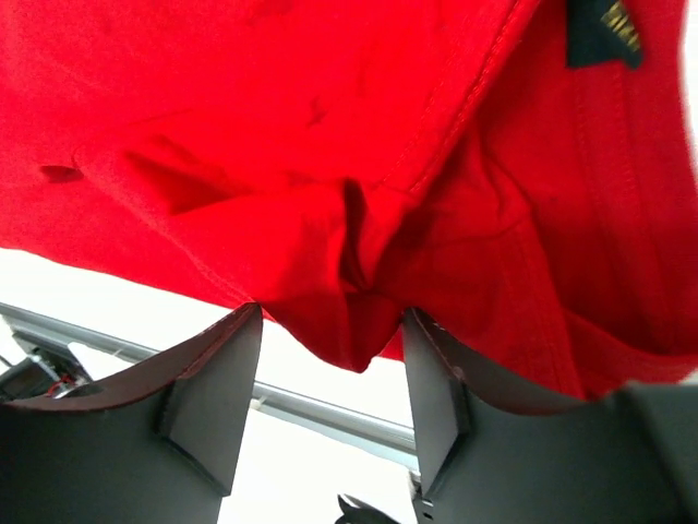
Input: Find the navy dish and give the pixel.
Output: No navy dish in view.
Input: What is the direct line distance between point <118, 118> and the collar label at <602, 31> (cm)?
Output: 18.0
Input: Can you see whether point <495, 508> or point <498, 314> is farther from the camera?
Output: point <498, 314>
